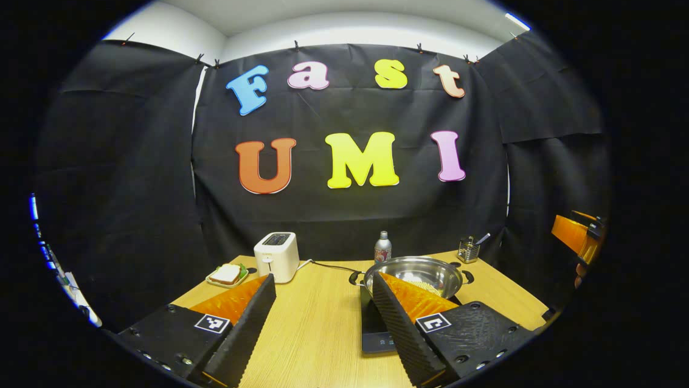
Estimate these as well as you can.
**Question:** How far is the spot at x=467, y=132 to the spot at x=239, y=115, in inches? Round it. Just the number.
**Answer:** 49

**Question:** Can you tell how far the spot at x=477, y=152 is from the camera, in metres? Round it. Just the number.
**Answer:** 0.88

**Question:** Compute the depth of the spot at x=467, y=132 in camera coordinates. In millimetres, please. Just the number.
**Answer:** 881

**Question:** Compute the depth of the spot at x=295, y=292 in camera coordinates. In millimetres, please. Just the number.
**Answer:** 532

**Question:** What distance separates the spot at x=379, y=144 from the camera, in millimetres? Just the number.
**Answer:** 903

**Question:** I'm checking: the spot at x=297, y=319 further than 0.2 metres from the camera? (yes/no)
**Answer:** Yes.

